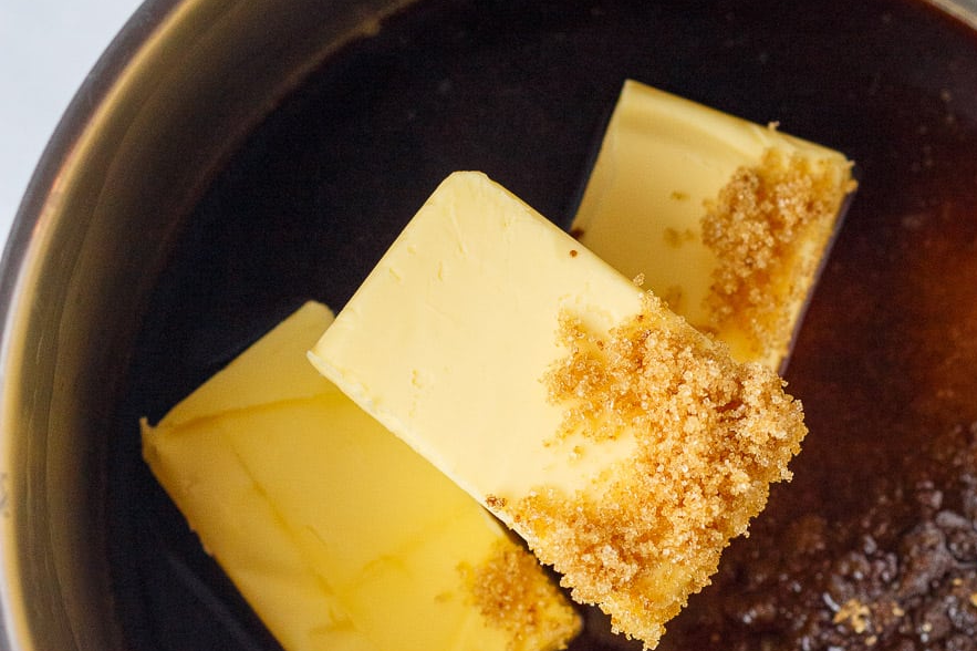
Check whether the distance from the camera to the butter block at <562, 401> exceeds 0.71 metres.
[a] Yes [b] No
[b] No
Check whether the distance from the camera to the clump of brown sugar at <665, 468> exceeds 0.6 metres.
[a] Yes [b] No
[b] No
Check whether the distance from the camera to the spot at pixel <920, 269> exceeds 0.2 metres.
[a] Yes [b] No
[a] Yes
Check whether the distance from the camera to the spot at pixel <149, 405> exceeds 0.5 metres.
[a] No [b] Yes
[a] No
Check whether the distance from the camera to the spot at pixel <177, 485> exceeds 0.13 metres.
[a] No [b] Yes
[b] Yes
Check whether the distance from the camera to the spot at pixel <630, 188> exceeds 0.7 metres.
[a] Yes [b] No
[b] No
